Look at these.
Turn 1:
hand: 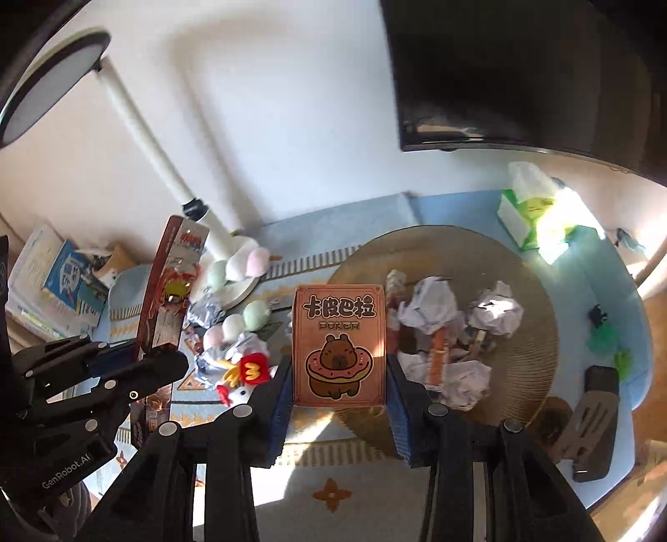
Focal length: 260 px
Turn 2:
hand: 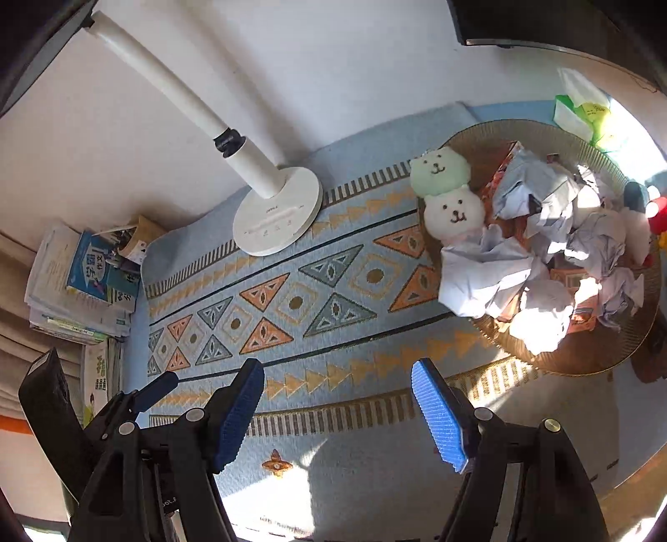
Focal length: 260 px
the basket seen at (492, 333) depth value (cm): 15.5
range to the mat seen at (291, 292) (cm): 31.5
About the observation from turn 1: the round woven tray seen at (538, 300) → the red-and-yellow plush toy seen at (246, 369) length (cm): 34.0
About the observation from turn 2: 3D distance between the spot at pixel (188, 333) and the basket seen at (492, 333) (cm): 42.0
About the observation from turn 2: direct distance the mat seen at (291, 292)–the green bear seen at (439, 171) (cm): 21.7
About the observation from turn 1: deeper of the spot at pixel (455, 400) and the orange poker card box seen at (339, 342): spot at pixel (455, 400)
